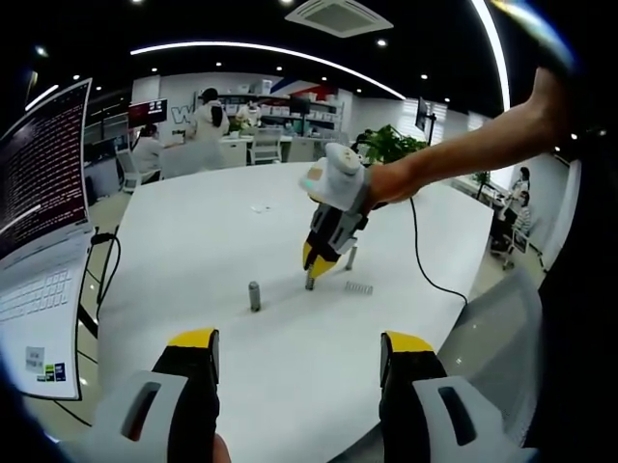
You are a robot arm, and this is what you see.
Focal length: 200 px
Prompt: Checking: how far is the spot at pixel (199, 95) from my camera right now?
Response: 158.8 inches

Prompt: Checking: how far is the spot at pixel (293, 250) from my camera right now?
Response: 18.1 inches

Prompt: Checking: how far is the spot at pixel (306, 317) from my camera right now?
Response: 12.1 inches

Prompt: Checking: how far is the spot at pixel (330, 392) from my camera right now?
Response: 8.1 inches

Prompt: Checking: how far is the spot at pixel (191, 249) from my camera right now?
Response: 16.5 inches

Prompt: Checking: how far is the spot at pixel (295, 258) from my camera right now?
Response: 17.1 inches

